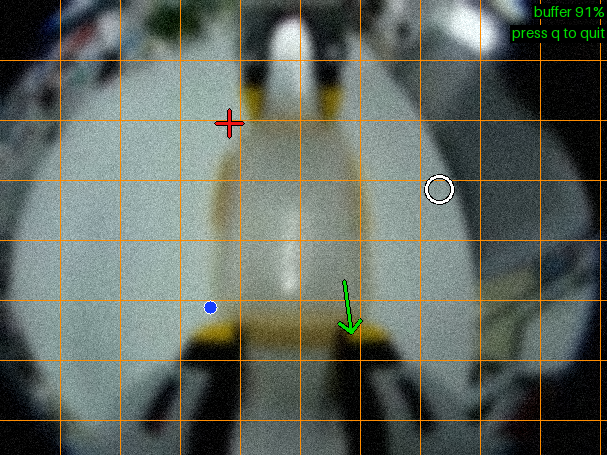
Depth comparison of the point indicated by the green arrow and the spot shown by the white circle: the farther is the spot shown by the white circle.
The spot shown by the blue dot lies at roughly 5 inches from the camera.
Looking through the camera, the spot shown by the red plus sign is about 8 inches away.
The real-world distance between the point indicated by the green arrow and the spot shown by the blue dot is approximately 4 inches.
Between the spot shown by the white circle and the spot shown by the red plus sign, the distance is 9 inches.
